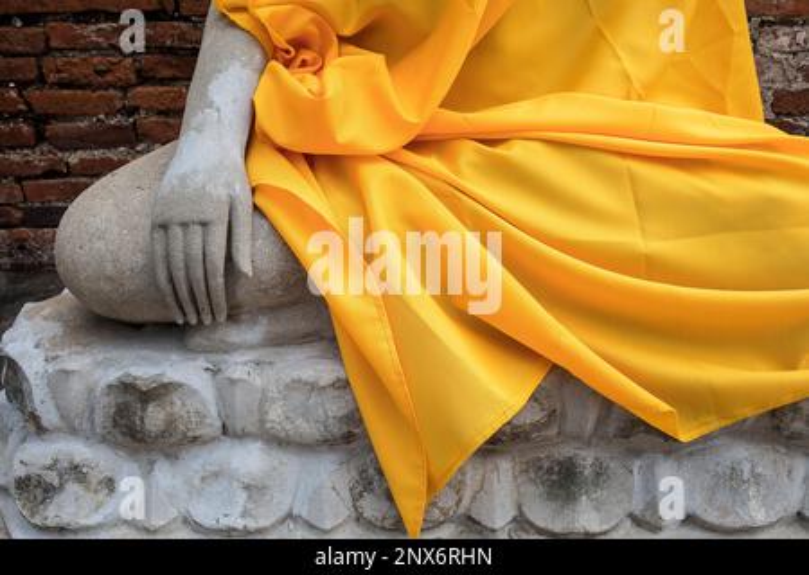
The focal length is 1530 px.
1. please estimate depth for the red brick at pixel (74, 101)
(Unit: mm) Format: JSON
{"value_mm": 4091}
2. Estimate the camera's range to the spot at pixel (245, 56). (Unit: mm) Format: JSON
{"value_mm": 2698}
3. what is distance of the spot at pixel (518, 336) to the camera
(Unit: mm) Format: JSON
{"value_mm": 2556}
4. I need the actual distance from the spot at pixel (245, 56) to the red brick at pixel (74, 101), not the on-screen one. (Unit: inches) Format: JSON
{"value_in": 59.8}
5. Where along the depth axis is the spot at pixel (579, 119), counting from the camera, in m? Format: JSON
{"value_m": 2.690}
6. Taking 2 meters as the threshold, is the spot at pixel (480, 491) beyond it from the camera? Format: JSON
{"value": true}
